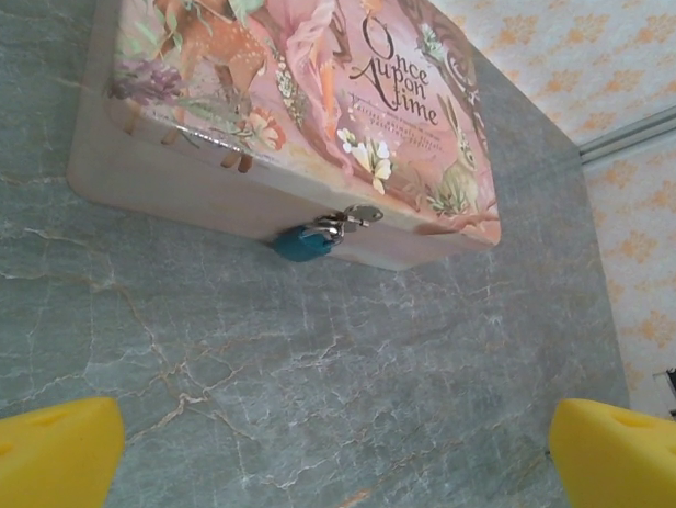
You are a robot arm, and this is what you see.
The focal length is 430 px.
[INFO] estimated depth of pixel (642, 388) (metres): 0.68
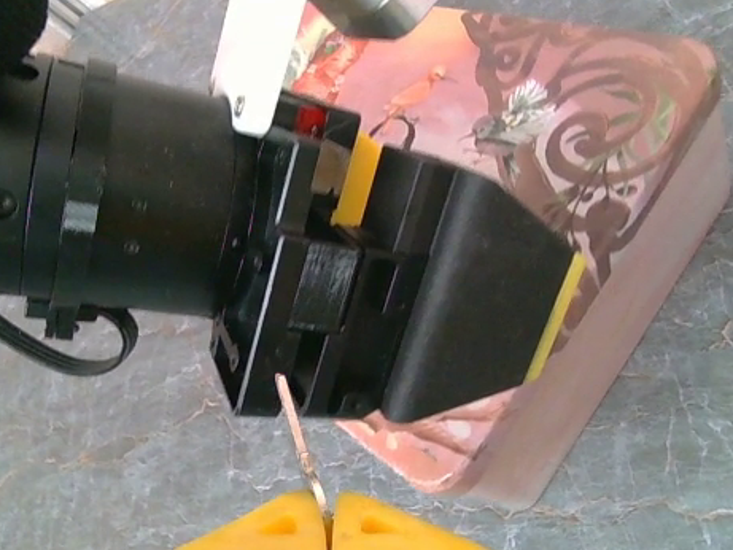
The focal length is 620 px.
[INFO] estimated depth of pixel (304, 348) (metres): 0.13
